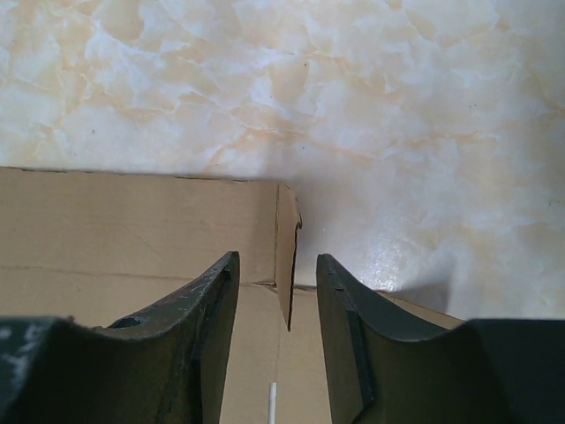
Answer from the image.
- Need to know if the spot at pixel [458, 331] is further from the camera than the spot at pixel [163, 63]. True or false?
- false
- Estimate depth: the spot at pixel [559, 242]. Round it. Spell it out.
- nineteen centimetres
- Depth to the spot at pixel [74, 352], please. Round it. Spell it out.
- three centimetres
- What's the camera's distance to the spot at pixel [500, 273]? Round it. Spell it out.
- nineteen centimetres
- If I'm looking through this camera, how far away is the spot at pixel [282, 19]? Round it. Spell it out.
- eighteen centimetres
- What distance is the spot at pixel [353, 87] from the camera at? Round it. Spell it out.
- eighteen centimetres
